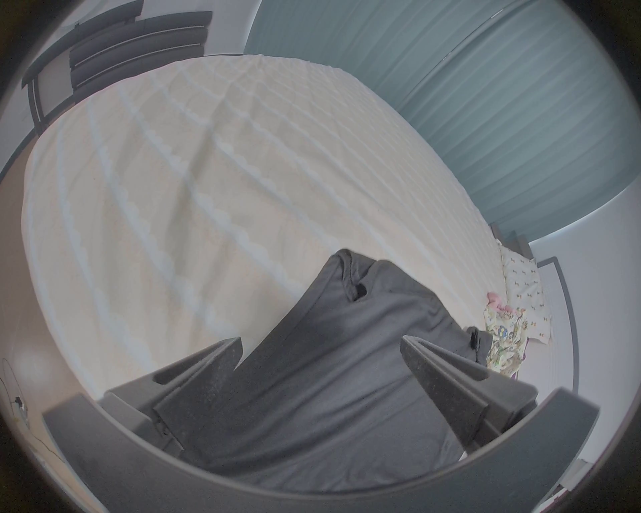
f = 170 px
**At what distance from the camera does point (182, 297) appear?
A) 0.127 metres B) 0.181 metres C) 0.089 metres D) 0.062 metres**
A

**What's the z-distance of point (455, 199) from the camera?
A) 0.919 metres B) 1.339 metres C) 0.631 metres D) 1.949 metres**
C

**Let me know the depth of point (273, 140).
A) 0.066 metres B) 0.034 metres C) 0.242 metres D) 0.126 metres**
C

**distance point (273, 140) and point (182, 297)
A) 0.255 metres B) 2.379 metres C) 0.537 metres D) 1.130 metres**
A

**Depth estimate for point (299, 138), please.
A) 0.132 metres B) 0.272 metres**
B

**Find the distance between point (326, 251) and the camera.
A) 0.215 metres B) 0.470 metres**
A

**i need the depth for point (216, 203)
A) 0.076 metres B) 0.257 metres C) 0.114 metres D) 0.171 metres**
D

